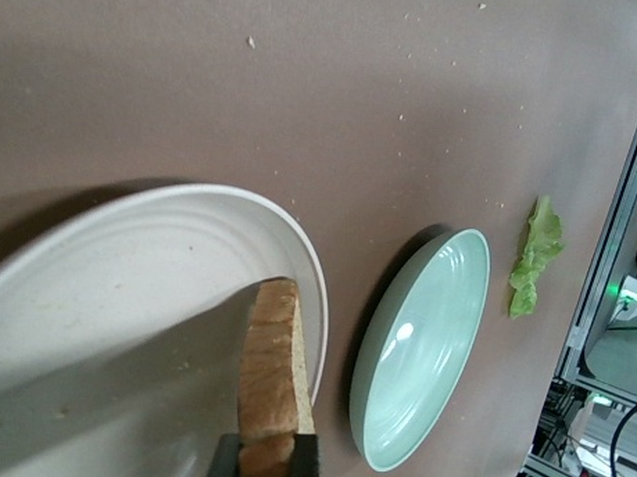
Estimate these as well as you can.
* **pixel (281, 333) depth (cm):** 19
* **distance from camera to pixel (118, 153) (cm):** 18
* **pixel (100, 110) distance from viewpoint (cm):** 17
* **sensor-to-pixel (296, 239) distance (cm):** 24
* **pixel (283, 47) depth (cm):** 23
